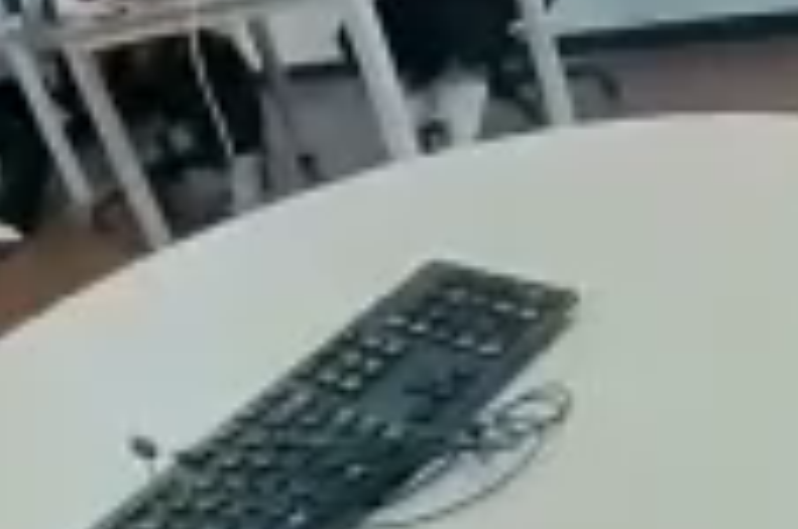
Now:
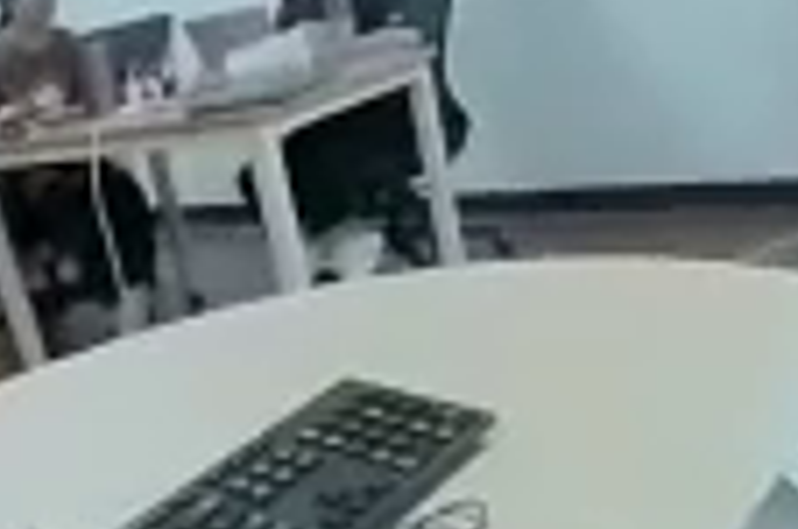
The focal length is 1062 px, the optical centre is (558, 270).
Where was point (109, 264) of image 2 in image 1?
[218, 133]
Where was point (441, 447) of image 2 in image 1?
[524, 330]
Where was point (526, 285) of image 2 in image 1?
[611, 149]
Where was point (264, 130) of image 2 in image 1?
out of view
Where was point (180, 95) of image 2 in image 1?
out of view
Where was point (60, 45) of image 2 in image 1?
out of view
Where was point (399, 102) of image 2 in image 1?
out of view
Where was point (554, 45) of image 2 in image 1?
out of view
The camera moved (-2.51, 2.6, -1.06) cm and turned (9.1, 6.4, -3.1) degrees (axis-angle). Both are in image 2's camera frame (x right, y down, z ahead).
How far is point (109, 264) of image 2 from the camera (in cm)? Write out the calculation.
In image 1: (218, 133)
Lens distortion: too large to triangulate
Depth by eye ~ 308.7 cm
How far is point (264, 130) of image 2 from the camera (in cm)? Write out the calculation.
In image 1: out of view, so can't triangulate
Depth by eye ~ 233.3 cm
